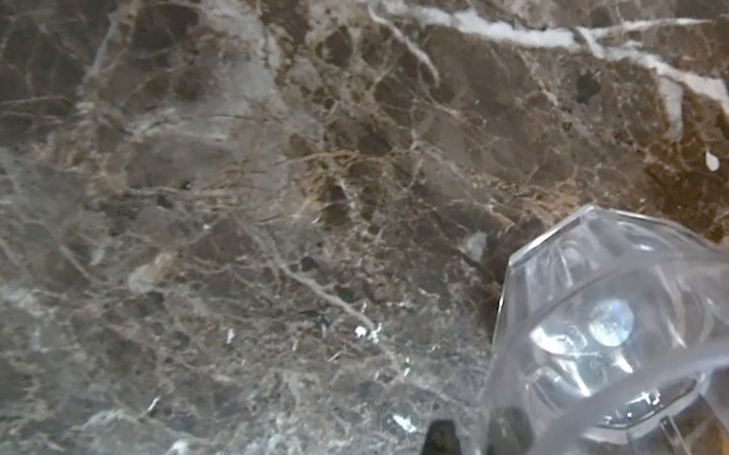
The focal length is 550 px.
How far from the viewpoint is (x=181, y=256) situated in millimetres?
153

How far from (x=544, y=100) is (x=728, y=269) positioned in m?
0.079

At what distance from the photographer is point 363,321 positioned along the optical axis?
15.8 cm

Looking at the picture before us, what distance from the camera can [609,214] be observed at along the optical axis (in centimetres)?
15.8

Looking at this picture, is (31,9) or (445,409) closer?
(31,9)

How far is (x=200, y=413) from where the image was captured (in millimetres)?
159

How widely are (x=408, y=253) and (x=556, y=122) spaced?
5.6 centimetres

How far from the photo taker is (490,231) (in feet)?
0.514

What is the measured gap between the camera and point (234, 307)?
0.510ft

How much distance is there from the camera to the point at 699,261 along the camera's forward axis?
0.158 m

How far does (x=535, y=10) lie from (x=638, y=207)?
0.215 ft

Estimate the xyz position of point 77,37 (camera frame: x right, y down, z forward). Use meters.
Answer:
(-0.067, -0.044, 0.144)

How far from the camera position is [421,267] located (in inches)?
6.18

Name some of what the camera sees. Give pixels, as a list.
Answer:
- small translucent clear cup (634, 314)

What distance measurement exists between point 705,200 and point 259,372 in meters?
0.141

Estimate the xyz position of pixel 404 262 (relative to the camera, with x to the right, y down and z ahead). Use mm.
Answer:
(12, 9, 157)
